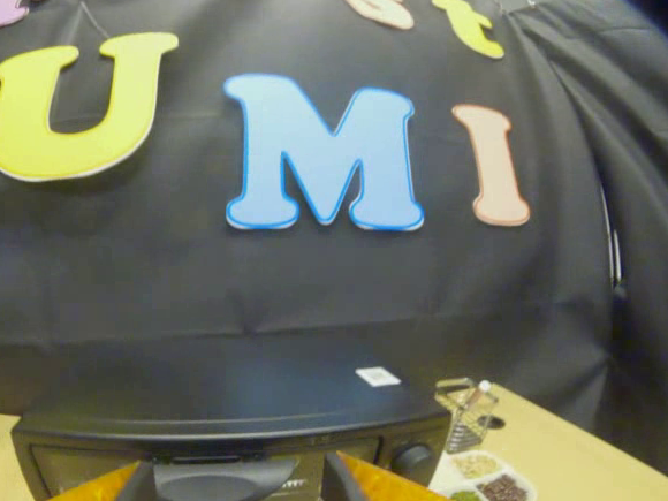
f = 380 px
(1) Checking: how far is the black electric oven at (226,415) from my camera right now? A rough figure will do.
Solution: 24 centimetres
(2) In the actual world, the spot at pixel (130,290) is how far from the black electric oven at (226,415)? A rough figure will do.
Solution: 36 centimetres
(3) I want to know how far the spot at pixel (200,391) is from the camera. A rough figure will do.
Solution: 27 centimetres
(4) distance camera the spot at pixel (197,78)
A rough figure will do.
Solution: 55 centimetres
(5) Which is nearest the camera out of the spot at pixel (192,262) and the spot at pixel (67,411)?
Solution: the spot at pixel (67,411)
